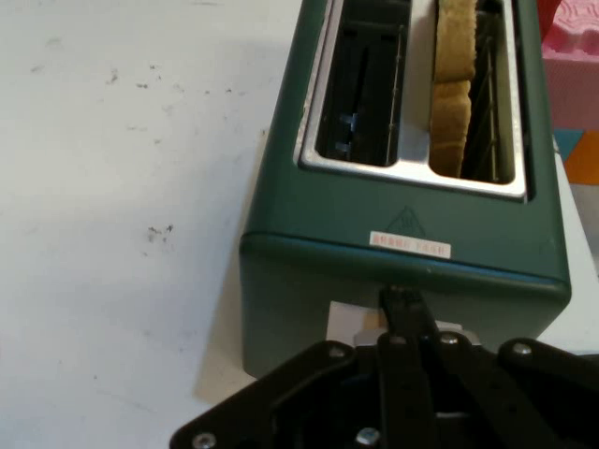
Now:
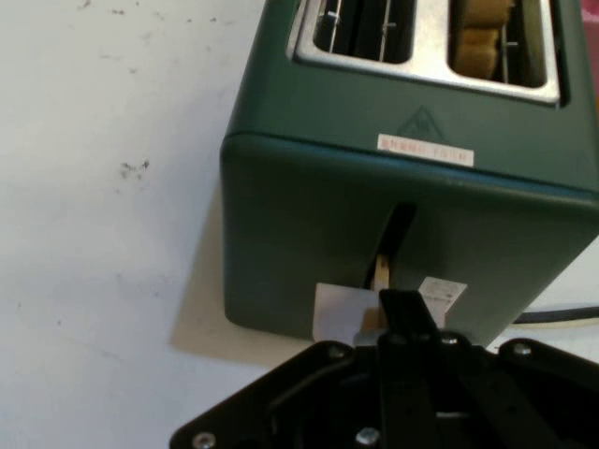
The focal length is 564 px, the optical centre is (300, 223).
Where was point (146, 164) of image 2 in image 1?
[170, 227]
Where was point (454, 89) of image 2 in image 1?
[435, 188]
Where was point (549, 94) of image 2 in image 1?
[517, 190]
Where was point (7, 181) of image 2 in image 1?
[47, 247]
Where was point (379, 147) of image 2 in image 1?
[371, 243]
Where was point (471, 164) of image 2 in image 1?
[448, 256]
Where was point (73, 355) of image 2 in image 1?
[108, 408]
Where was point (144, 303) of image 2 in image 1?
[170, 358]
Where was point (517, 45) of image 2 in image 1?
[492, 138]
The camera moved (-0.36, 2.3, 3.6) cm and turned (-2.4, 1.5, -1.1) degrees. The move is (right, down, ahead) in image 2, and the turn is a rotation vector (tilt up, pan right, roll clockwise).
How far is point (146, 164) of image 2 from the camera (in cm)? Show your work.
Same point in image 1: (170, 227)
Lens distortion: small
Corrected for the turn = (170, 227) rotated by (2.4, -1.5, 1.1) degrees = (154, 201)
Disparity in y = 201 - 164 = 37 px
Pixels from centre = 201 - 223 = -22 px
Depth = (focal length × move down - pixels from centre × move ahead) / disparity = (564 × 2.3 - (-22) × 3.6) / 37 = (1297.2 - (-79.2)) / 37 = 1376.4 / 37 = 37.2 cm
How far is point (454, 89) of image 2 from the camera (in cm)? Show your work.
Same point in image 1: (435, 188)
Lens distortion: small
Corrected for the turn = (435, 188) rotated by (2.4, -1.5, 1.1) degrees = (421, 167)
Disparity in y = 167 - 89 = 78 px
Pixels from centre = 167 - 223 = -56 px
Depth = (focal length × move down - pixels from centre × move ahead) / disparity = (564 × 2.3 - (-56) × 3.6) / 78 = (1297.2 - (-201.6)) / 78 = 1498.8 / 78 = 19.2 cm
